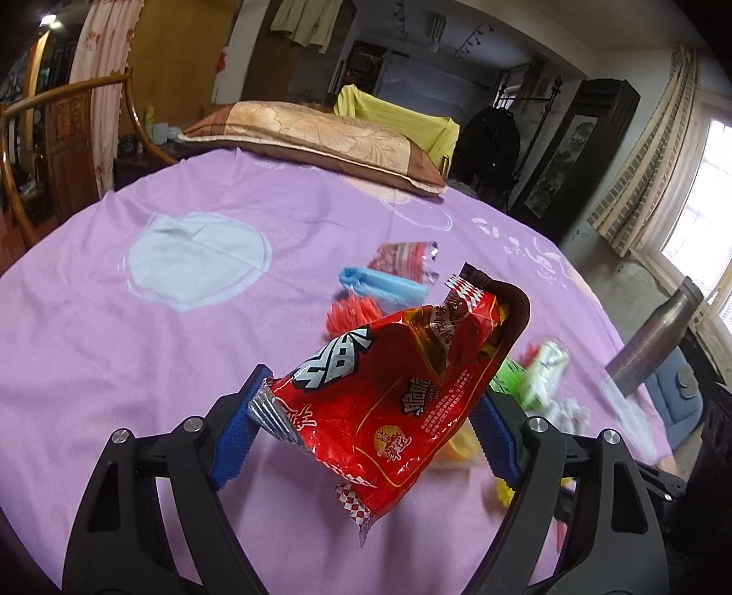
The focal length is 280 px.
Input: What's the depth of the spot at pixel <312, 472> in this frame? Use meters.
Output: 0.133 m
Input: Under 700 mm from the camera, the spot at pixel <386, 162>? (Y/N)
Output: Y
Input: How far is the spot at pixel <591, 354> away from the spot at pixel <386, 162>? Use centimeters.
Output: 52.8 cm
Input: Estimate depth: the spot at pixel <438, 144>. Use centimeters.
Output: 113.4 cm
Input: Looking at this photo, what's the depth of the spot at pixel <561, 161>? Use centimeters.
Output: 146.5 cm
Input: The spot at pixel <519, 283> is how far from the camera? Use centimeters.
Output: 41.2 cm
